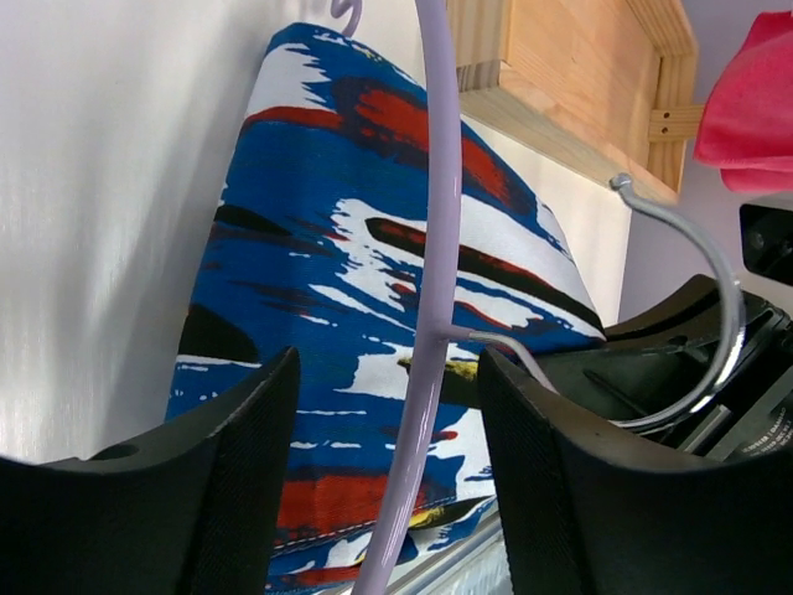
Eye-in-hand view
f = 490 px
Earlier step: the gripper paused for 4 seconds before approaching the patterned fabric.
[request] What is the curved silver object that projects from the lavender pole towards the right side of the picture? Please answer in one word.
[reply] Hook
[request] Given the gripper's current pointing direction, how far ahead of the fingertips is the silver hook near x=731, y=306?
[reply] 6.2 cm
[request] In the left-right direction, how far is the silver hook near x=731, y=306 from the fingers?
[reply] Right: 16.3 cm
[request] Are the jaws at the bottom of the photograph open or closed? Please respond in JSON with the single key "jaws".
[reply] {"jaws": "open"}
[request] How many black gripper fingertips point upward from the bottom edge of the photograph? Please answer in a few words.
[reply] Two fingertips
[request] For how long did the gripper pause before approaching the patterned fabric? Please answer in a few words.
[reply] 4 seconds
